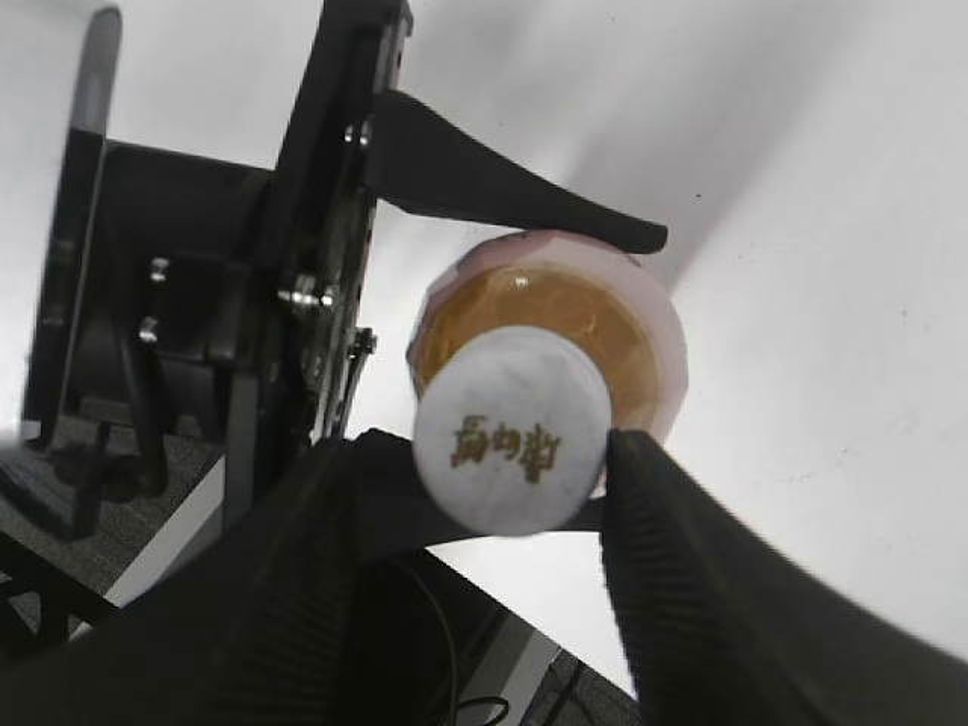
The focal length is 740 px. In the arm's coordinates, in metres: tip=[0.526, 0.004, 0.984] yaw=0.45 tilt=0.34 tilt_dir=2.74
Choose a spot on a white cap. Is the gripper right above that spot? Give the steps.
White cap: at (515, 430)
Where the gripper would land: (479, 491)
Offset right in the image ~ 0.007 m
Offset up in the image ~ 0.013 m
Image right, in the arm's axes = (cos(yaw), sin(yaw)) = (cos(0.45), sin(0.45)) = (0.900, 0.435)
Image up, in the arm's axes = (-sin(yaw), cos(yaw)) = (-0.435, 0.900)
Move = offset right * image right + offset up * image up = 0.007 * (0.900, 0.435) + 0.013 * (-0.435, 0.900) = (0.001, 0.015) m
New position = tip + move = (0.526, 0.004) + (0.001, 0.015) = (0.527, 0.019) m
Distance to move = sqrt(0.001**2 + 0.015**2) = 0.015 m
Lined up (within 0.02 m)? 0.015 < 0.02, so yes
